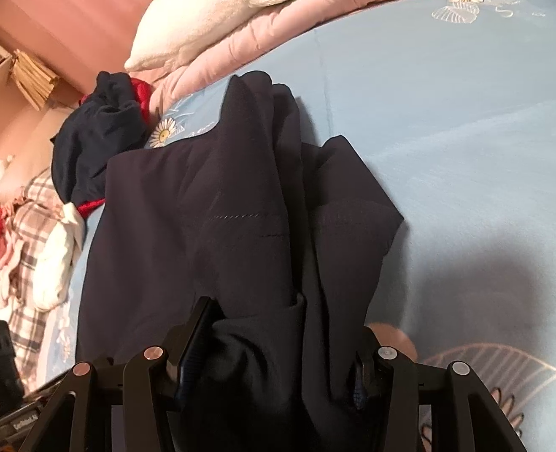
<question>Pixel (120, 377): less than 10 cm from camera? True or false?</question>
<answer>True.</answer>
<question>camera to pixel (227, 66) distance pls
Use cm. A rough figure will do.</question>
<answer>40 cm.</answer>
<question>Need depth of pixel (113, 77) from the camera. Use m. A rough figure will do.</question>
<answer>0.44 m.</answer>
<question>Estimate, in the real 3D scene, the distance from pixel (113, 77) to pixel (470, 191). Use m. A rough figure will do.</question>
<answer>0.66 m.</answer>
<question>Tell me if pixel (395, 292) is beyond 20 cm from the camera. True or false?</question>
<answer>False.</answer>
